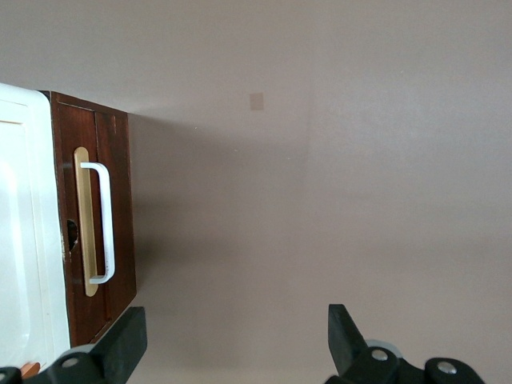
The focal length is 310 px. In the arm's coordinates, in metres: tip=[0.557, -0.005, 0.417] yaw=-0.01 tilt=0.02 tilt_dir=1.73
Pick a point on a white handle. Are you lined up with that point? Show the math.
White handle: at (106, 223)
Where the gripper would land: (251, 191)
Error right in the picture ≈ -0.196 m
Error up in the picture ≈ -0.022 m
Picture right, in the arm's axes = (cos(yaw), sin(yaw)) = (cos(-0.01), sin(-0.01)) = (1.000, -0.010)
Picture up, in the arm's axes = (-sin(yaw), cos(yaw)) = (0.010, 1.000)
Move = error right × picture right + error up × picture up = -0.196 × (1.000, -0.010) + (-0.022) × (0.010, 1.000) = (-0.196, -0.020) m
Target = tip + move = (0.557, -0.005) + (-0.196, -0.020) = (0.361, -0.025) m
Distance to move = √((-0.196)² + (-0.020)²) = 0.197 m
Lined up (within 0.02 m)? 0.197 ≥ 0.02, so no
